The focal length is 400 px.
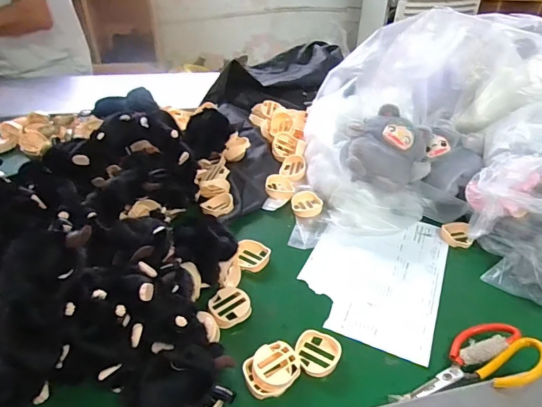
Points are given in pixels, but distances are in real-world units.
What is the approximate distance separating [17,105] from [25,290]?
114.4cm

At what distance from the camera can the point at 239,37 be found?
2.610 meters

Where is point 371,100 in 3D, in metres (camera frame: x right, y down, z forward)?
(0.216, -0.219, 0.827)

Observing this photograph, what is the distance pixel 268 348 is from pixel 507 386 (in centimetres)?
28.8

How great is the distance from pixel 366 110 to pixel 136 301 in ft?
1.953

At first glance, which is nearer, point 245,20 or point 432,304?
point 432,304

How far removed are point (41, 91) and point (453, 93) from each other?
1274 mm

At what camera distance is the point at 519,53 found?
2.717 feet

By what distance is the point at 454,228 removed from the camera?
68.7cm

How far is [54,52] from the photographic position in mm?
1344

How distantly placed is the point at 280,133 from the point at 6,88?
3.197 feet

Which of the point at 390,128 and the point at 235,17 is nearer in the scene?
the point at 390,128

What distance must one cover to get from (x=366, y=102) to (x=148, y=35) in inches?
77.52

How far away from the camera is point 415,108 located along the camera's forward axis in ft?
2.744

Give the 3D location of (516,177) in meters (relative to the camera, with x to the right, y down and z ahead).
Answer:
(0.374, -0.040, 0.572)

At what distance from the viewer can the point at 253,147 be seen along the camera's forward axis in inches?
33.44

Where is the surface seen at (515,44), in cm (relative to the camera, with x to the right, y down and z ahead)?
(53.2, -34.5, 81.4)

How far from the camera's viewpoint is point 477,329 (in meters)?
0.517

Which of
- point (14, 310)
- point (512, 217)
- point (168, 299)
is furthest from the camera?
point (512, 217)

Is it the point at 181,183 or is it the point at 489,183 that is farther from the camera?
the point at 181,183

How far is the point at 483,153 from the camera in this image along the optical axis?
715 mm

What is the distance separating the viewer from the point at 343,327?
54.5 cm

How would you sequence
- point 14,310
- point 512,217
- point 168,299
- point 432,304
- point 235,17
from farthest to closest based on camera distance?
point 235,17
point 512,217
point 432,304
point 168,299
point 14,310
